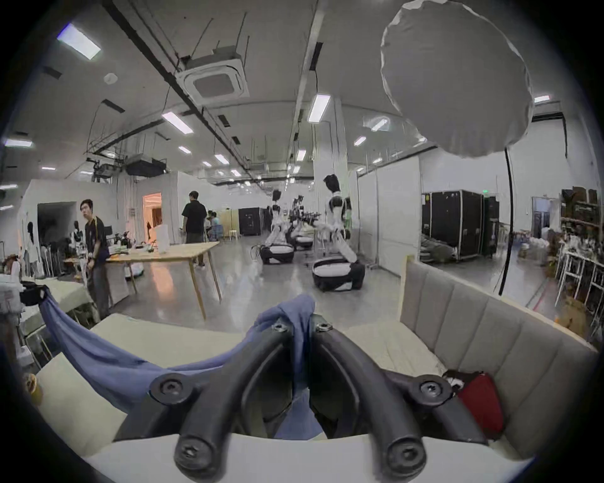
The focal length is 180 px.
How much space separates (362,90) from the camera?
4.060m

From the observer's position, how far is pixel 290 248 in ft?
12.161

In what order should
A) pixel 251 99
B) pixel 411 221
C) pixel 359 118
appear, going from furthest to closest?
pixel 359 118 > pixel 251 99 > pixel 411 221

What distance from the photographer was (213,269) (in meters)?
2.135

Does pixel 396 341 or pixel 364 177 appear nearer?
pixel 396 341

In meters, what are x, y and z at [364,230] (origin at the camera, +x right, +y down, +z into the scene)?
(1.273, -0.221, 3.521)

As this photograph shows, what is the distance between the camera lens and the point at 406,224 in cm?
224.2

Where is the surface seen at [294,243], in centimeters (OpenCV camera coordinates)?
(-18.0, 3.7, 448.2)

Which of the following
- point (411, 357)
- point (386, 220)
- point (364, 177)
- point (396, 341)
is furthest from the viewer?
point (364, 177)

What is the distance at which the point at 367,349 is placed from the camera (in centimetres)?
66.1

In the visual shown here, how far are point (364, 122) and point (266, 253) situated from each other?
652.8cm

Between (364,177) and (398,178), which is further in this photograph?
(364,177)

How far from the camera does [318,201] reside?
5.535 metres

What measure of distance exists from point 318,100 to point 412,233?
10.184ft

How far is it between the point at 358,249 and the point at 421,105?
11.235ft

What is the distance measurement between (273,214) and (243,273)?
4.258 ft

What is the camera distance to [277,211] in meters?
3.488

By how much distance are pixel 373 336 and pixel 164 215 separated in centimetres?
774.2

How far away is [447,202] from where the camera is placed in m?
2.813

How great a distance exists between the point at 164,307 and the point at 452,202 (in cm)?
519.8

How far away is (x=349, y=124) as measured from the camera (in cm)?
617.8

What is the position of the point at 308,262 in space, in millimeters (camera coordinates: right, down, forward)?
(127, 428, 3738)
